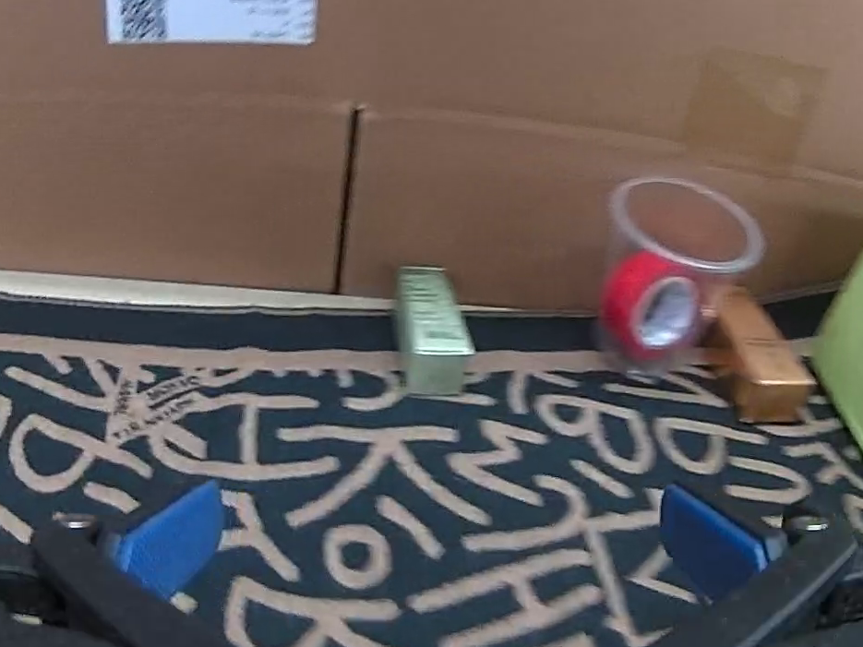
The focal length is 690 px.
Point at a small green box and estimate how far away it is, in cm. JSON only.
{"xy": [434, 338], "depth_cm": 26.3}
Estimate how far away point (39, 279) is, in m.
0.281
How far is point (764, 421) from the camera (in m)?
0.289
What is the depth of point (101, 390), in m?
0.235
